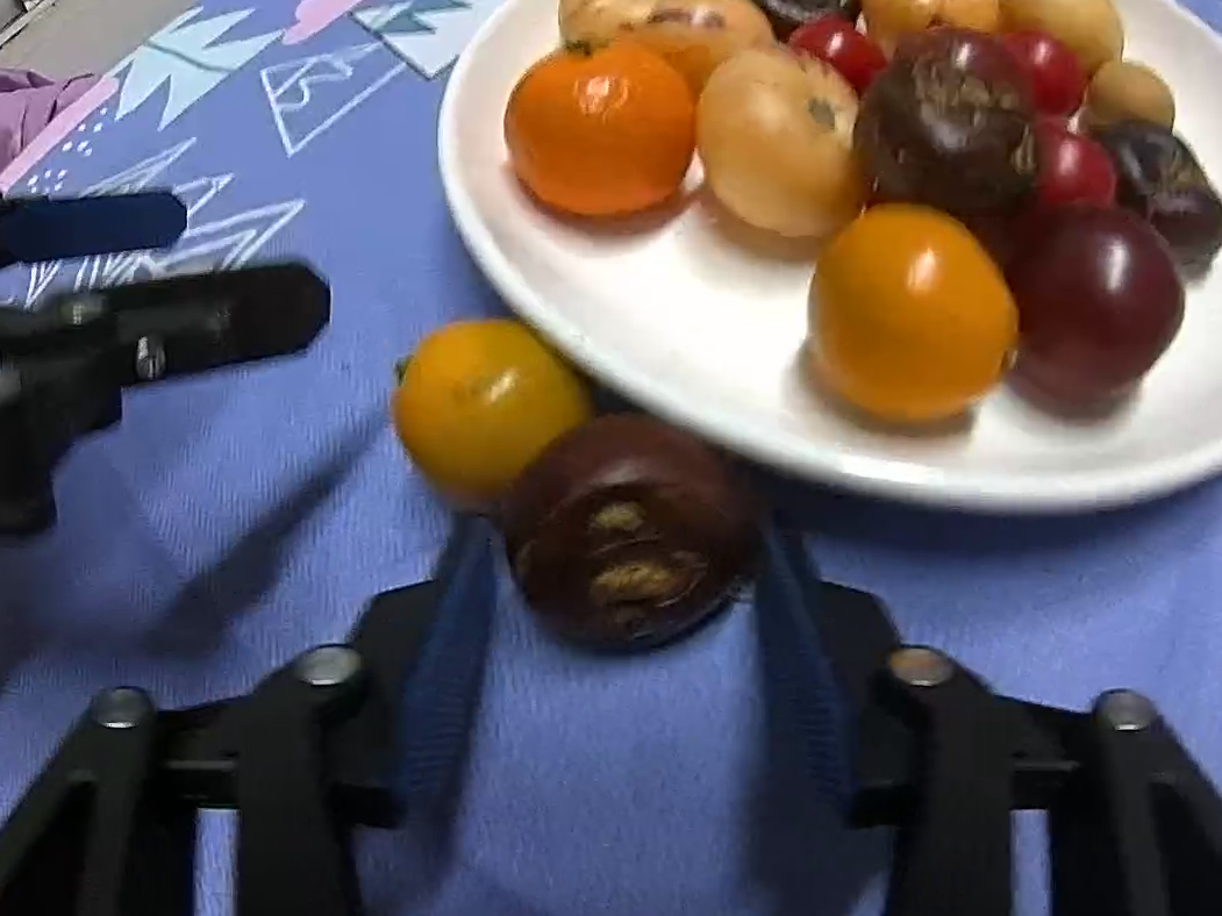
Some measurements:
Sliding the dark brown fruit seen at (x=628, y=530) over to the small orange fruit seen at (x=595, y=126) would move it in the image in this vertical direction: up.
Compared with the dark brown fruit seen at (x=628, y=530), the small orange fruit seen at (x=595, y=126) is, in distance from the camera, farther.
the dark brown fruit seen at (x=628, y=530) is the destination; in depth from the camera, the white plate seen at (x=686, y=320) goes closer
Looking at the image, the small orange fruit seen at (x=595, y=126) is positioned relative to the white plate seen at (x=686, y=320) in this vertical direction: up.
